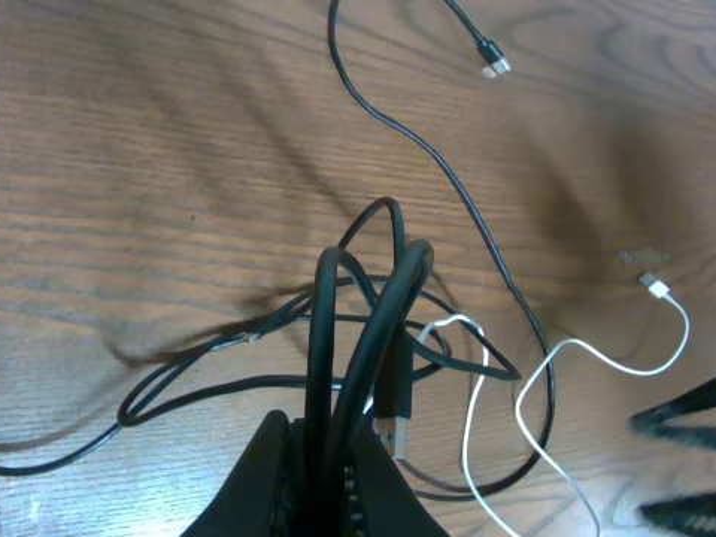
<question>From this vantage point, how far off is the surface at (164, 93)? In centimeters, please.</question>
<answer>30.1</answer>
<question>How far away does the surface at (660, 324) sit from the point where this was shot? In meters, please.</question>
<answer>0.535</answer>
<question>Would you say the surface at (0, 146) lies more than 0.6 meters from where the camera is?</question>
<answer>No</answer>
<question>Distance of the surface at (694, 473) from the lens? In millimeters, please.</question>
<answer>555</answer>
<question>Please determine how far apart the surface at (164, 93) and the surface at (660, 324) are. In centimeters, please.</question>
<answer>52.8</answer>
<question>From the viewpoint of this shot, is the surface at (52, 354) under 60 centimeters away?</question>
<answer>Yes</answer>
